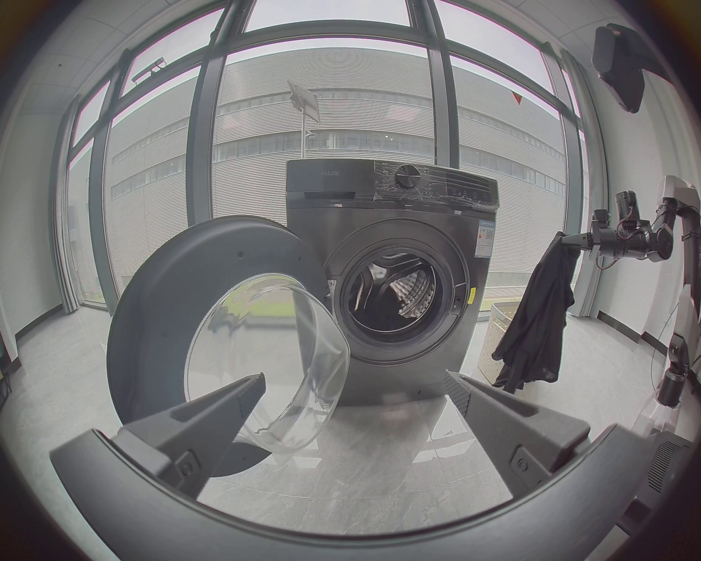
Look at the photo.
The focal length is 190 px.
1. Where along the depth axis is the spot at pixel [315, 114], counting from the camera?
Roughly 0.876 meters
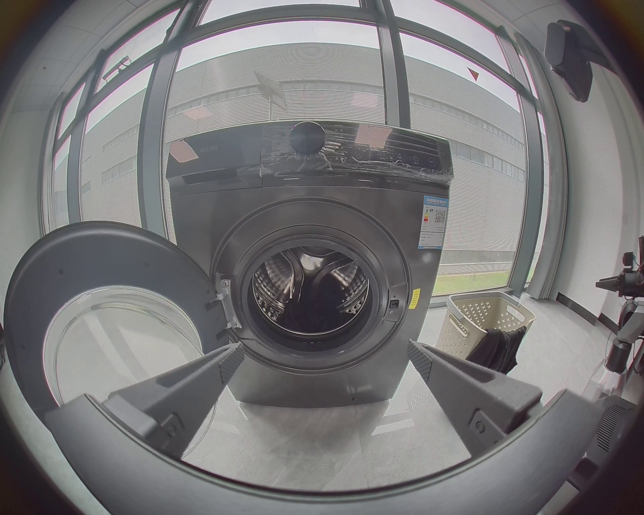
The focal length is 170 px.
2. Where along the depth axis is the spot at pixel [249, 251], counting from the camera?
Roughly 0.333 meters
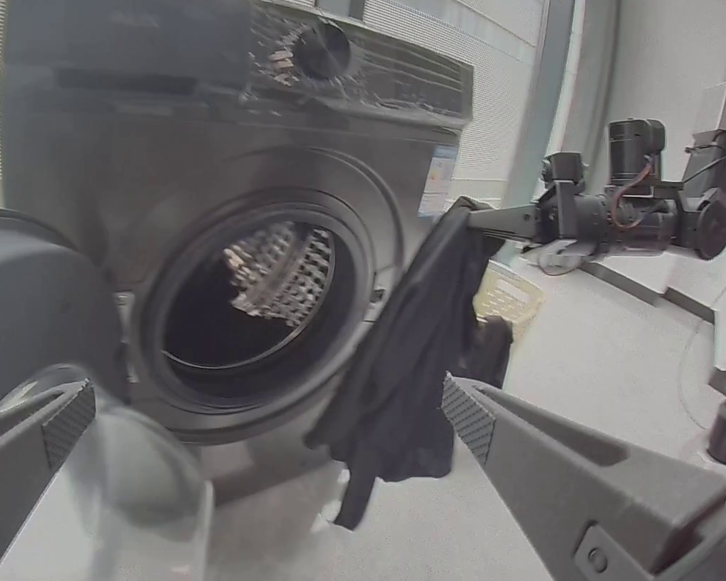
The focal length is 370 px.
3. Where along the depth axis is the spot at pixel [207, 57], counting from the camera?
Roughly 0.251 meters
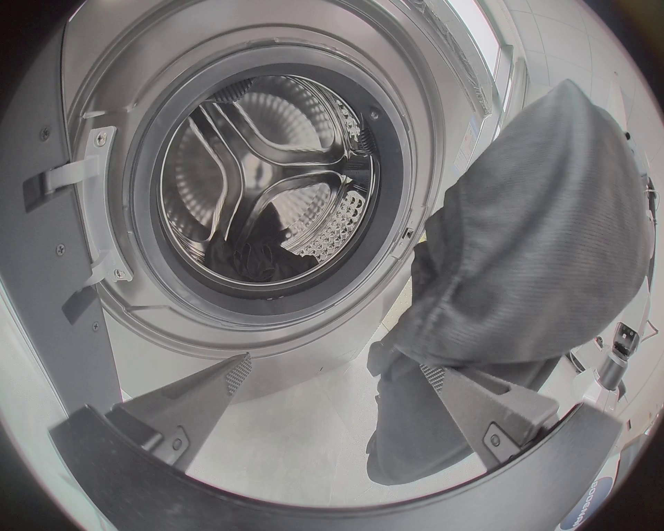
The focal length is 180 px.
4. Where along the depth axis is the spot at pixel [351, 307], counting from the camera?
Roughly 0.333 meters
